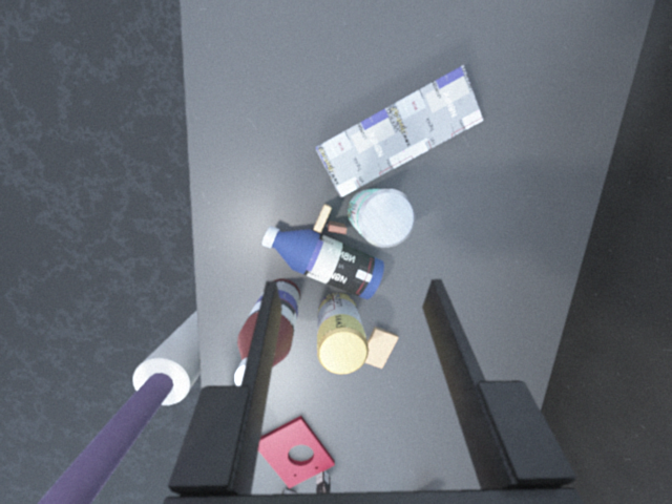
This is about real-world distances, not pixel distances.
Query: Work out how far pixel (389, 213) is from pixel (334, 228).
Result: 9.4 cm
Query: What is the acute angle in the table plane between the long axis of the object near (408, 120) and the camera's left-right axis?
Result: 28°
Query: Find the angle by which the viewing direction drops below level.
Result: 77°
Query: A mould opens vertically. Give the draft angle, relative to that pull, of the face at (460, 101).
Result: 90°
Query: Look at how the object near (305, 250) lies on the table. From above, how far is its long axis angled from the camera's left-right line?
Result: 24°
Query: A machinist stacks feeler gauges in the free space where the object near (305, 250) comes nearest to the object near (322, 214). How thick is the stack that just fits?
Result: 0.6 cm
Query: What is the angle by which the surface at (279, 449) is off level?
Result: 0°
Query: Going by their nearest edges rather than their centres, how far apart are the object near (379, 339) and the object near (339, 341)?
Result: 3.9 cm
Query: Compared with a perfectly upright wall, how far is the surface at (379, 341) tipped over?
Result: 90°
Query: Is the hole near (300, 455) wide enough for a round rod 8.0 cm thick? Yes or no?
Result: No
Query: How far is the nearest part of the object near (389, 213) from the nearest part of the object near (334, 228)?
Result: 1.0 cm
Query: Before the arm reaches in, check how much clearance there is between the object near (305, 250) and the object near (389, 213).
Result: 2.6 cm
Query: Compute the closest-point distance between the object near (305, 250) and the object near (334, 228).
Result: 1.2 cm
